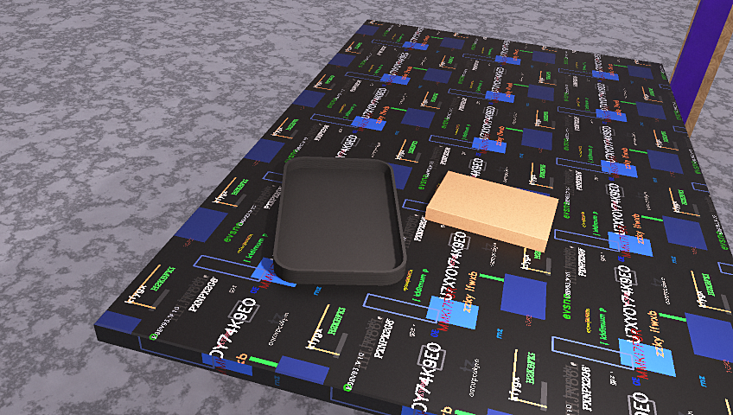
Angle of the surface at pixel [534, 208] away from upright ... 90°
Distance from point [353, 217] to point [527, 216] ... 25.2 cm
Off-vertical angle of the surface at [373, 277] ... 2°
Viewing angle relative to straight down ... 56°
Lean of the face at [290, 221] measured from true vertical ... 90°
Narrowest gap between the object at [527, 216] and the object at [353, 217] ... 4.0 cm
